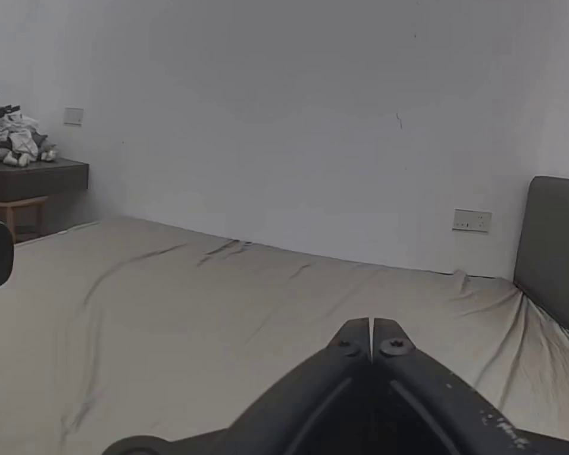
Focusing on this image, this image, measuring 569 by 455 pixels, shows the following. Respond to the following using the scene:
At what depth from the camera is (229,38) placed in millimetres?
1404

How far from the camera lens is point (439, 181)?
131.7 cm

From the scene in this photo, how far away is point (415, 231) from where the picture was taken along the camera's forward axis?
1391 mm

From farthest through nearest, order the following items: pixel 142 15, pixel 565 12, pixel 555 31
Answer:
pixel 142 15 > pixel 555 31 > pixel 565 12

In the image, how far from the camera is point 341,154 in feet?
4.57

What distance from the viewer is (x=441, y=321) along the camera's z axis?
966mm

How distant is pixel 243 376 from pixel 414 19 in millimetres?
1447

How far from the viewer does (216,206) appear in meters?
1.58

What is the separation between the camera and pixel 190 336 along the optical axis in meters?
0.83

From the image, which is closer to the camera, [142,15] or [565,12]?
[565,12]

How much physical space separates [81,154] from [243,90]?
3.501ft

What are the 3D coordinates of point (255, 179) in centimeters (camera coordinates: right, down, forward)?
(-13.2, -20.8, 151.1)

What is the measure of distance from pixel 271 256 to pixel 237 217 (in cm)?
25.5

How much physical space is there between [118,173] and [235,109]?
75.0 centimetres

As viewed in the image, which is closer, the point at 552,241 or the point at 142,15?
the point at 552,241

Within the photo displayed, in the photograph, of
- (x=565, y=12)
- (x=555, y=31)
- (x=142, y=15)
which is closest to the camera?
(x=565, y=12)

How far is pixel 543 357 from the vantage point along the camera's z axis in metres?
0.70

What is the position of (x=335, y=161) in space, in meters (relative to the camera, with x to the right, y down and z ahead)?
(0.213, -0.280, 1.408)

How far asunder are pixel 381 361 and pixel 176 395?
66.0 centimetres

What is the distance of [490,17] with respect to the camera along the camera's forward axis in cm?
108.6

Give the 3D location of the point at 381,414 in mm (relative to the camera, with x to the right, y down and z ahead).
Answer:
(23, 53, 84)

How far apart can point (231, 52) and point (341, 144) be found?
26.48 inches

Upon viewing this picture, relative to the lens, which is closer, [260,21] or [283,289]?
[283,289]
